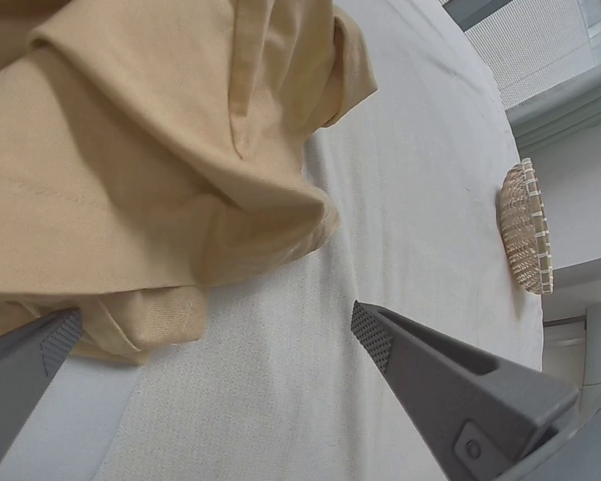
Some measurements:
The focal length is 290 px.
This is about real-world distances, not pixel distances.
The point at x=156, y=226 and the point at x=121, y=99 sit about 44 millimeters from each other.
When the point at x=413, y=238 and the point at x=156, y=226 are compared by camera distance, the farther is the point at x=413, y=238.
The point at x=366, y=188 has a depth from the camera of 262 millimeters.
The distance between the lens and the point at x=121, y=99 is 54 millimeters.
Looking at the point at x=240, y=398 and the point at x=375, y=118, the one further back is the point at x=375, y=118.
The distance separating the point at x=413, y=238 and the point at x=450, y=266 is roughly 98 millimeters.
As the crow flies, the point at x=240, y=398 to the point at x=375, y=118 is 278 millimeters.
Judging by eye, the point at x=450, y=266 is 366 millimeters from the camera.
